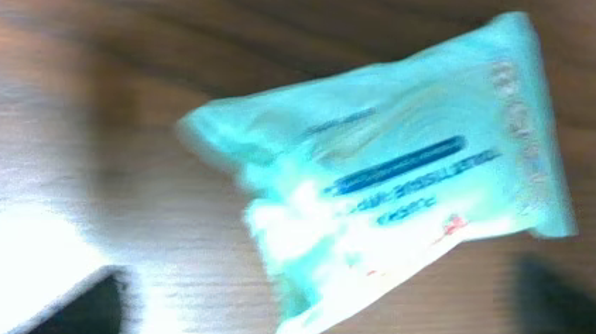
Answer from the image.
> Should you shift left or right to be lined up with the teal packet at (404, 186)?
right
> How far forward along the gripper's axis does the teal packet at (404, 186) sit relative to the gripper's fingertips?
55 mm
